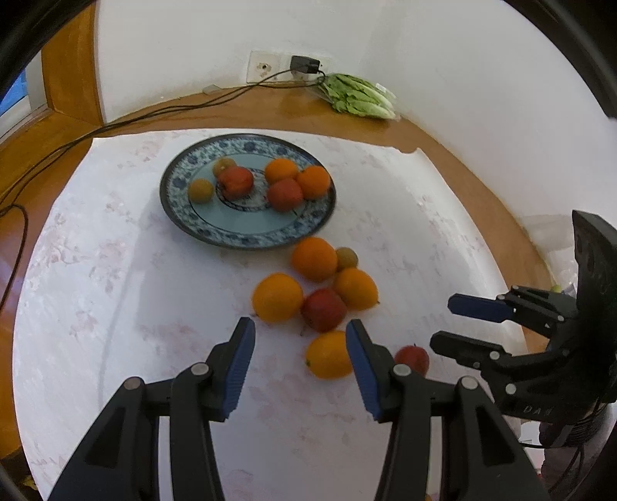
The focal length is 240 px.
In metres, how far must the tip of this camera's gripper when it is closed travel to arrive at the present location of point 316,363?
0.031

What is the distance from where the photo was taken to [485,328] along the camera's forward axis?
0.216m

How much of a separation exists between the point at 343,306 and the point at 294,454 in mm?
112

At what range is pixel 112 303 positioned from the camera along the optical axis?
0.140 metres

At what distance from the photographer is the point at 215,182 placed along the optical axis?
0.729ft

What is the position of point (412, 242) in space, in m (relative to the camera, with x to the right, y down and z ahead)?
(0.131, -0.025, 0.254)

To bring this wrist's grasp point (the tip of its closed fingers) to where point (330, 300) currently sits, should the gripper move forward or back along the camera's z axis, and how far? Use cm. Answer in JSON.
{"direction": "forward", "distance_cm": 3.0}

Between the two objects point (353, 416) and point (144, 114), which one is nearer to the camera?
point (353, 416)

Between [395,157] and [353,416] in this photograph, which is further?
[395,157]

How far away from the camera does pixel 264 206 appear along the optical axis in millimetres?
221

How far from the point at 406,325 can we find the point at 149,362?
21.2 centimetres

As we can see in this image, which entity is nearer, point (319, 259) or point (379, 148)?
point (319, 259)

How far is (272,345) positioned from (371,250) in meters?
0.136

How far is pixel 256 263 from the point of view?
0.630ft

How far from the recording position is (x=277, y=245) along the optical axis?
0.608 feet

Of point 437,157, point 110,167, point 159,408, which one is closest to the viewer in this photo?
point 159,408

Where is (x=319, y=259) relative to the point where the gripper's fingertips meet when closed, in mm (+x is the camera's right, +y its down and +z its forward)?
(15, -38, 45)

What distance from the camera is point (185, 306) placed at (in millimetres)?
158

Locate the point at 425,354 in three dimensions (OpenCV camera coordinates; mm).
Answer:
(98, 70, 155)

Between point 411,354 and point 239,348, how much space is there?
5.11 inches

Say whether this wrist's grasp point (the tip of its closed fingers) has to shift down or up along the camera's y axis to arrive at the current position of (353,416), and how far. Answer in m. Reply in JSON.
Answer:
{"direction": "down", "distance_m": 0.077}

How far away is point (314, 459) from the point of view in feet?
0.401

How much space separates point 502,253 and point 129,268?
0.560m

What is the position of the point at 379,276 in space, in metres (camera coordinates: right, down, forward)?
(0.076, 0.012, 0.217)

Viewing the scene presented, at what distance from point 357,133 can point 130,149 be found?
0.387 metres

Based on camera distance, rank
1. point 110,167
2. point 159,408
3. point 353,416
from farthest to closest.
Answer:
point 110,167
point 353,416
point 159,408

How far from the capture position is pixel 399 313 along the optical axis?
0.659ft
